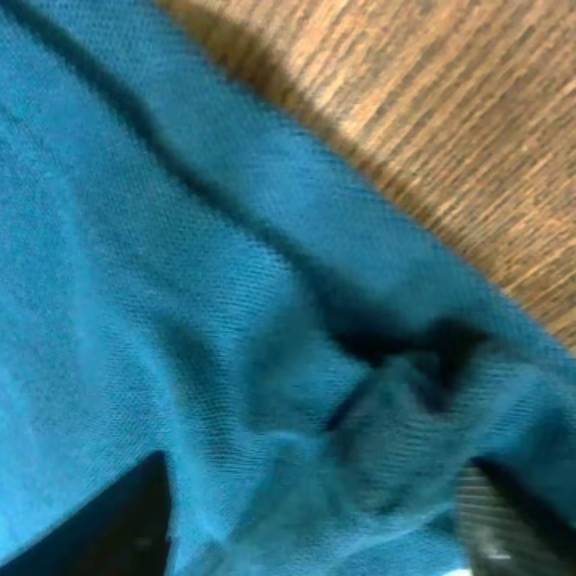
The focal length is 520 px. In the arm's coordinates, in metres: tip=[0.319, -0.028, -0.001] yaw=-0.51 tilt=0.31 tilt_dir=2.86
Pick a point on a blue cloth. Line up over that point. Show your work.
Blue cloth: at (127, 280)
Spot straight below the gripper: (325, 476)
Gap right in the picture ≈ -0.039 m
Gap up in the picture ≈ 0.032 m
Picture right, in the arm's axes = (cos(yaw), sin(yaw)) = (cos(-0.51), sin(-0.51)) = (0.873, -0.488)
Picture up, in the arm's axes = (-sin(yaw), cos(yaw)) = (0.488, 0.873)
Move = gap right · picture right + gap up · picture up = -0.039 · (0.873, -0.488) + 0.032 · (0.488, 0.873) = (-0.018, 0.047) m
Goal = tip + move = (0.319, -0.028) + (-0.018, 0.047) = (0.301, 0.019) m
Length of the move = √((-0.018)² + 0.047²) = 0.050 m
Lined up to begin with (within 0.02 m)? 0.050 ≥ 0.02, so no
